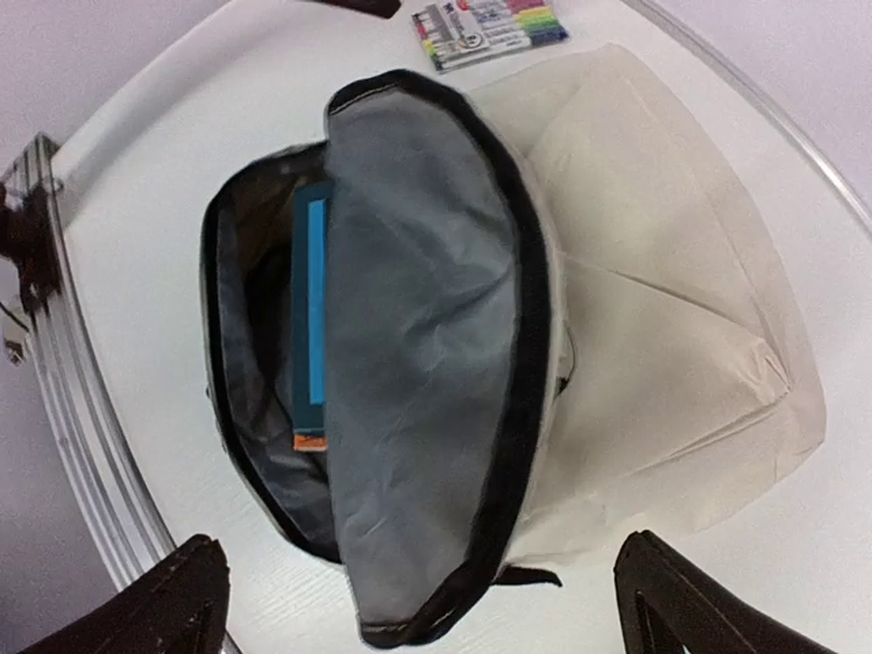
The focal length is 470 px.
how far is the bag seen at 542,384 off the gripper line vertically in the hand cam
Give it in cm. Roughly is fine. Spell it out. One centimetre up.
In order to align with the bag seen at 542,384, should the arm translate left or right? Right.
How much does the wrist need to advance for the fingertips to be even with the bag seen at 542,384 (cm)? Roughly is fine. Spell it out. Six centimetres.
